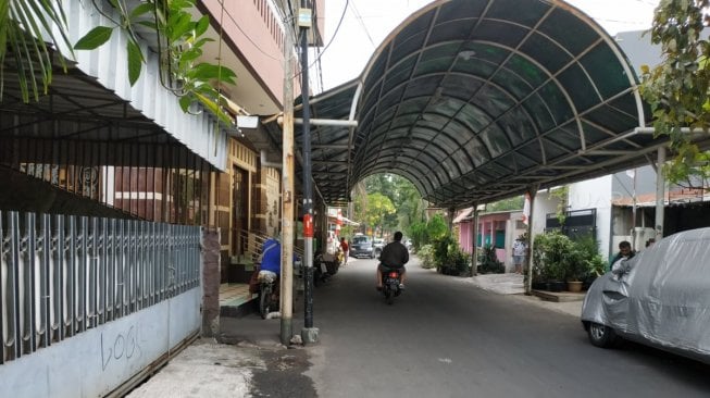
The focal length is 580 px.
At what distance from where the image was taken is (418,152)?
2259 cm

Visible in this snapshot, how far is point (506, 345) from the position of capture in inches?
352

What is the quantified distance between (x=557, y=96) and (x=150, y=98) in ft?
30.5

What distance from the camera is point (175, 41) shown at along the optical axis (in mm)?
2676

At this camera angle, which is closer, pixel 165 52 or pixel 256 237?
pixel 165 52

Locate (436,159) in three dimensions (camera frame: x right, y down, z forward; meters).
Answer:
(3.12, -1.52, 22.11)

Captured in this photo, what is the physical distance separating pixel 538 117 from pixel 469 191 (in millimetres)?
9148

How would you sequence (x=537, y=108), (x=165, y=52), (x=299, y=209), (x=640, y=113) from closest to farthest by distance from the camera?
(x=165, y=52), (x=640, y=113), (x=537, y=108), (x=299, y=209)

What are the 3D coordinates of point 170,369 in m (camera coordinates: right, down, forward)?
(-2.10, 1.94, 6.59)

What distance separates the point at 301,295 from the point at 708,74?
10175 millimetres

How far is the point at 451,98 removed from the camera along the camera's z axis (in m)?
15.0

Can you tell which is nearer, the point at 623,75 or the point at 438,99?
the point at 623,75

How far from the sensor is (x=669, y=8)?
16.1 ft

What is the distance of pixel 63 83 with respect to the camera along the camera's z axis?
5.07 meters

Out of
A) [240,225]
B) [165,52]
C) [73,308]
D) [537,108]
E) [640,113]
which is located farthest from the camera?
[240,225]

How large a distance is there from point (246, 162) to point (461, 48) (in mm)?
7816

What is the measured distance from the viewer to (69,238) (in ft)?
14.6

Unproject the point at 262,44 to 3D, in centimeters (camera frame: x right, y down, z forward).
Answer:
(-240, -402, 1502)

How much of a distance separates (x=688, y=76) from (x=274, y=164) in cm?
676

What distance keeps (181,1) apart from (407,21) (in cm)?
704

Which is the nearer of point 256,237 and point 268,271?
point 268,271

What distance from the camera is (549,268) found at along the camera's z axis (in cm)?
1638

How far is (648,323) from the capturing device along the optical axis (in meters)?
7.44
